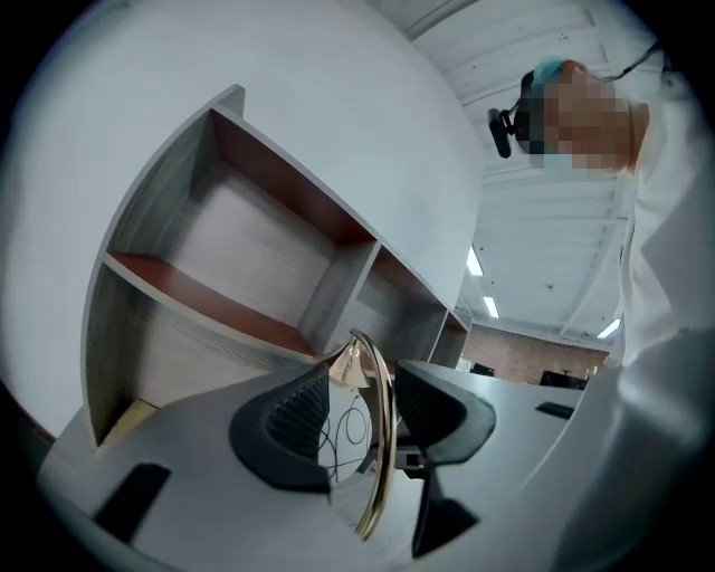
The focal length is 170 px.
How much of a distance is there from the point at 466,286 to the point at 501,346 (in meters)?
2.096

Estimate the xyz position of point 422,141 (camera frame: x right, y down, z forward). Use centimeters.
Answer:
(24.7, -54.9, 50.9)

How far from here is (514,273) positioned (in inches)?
81.77

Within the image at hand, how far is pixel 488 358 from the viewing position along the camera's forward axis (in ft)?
11.303

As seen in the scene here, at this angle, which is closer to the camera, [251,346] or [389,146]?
[251,346]

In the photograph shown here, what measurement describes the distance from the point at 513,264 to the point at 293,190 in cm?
294.5

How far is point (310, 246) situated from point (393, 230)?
0.819ft

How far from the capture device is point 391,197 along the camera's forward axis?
447mm

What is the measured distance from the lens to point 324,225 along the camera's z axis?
0.311 metres

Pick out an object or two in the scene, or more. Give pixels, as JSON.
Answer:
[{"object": "gold ring", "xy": [385, 445]}]

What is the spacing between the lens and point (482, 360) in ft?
11.538

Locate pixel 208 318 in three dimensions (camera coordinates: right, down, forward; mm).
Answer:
(-162, 38, 145)

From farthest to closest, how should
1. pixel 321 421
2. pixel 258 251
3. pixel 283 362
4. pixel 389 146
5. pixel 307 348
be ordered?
pixel 389 146 > pixel 283 362 > pixel 258 251 > pixel 307 348 > pixel 321 421

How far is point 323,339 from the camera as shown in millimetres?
255

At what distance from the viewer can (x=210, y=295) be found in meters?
0.211

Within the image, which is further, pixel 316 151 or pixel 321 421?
pixel 316 151

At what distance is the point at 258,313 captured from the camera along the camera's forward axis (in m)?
0.289

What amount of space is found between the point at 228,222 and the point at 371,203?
32.7 centimetres
